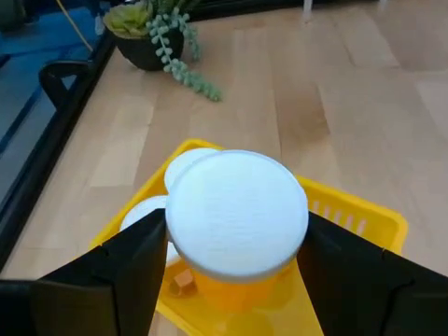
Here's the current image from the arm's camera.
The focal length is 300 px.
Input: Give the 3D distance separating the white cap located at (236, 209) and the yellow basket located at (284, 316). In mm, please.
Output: 136 mm.
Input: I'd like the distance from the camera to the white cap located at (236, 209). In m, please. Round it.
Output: 0.09 m.
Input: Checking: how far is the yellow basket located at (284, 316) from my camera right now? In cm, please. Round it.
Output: 19 cm.
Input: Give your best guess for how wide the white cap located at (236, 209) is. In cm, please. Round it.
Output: 4 cm.
